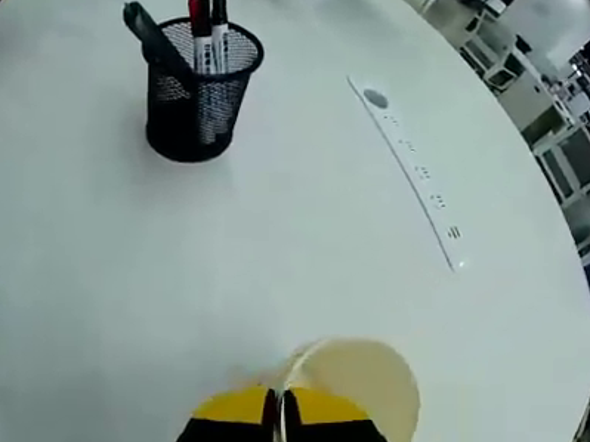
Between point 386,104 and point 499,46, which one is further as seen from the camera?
point 499,46

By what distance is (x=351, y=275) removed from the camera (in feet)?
0.87

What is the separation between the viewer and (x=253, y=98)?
32.2cm

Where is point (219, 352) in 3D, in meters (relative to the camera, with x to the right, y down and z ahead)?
(-0.051, 0.091, 0.197)

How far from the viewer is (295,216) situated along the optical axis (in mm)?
270

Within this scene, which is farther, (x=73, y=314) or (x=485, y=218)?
(x=485, y=218)

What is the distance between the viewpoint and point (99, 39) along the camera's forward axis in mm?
292

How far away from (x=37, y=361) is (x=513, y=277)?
55.0 cm

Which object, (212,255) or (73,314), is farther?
(212,255)

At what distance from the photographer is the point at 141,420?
0.15 meters

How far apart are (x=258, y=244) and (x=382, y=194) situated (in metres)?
0.15

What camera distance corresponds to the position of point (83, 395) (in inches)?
5.76

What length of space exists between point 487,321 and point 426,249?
0.414ft

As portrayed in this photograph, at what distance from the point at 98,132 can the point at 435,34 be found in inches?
38.65

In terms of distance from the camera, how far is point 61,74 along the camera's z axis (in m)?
0.25

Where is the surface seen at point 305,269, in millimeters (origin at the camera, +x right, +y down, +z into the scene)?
(9, 39, 251)

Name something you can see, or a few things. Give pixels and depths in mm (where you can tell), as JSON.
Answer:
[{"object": "mesh pen holder", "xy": [198, 95]}, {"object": "paper cup", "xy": [352, 383], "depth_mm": 136}]

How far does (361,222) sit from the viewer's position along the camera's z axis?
0.970ft
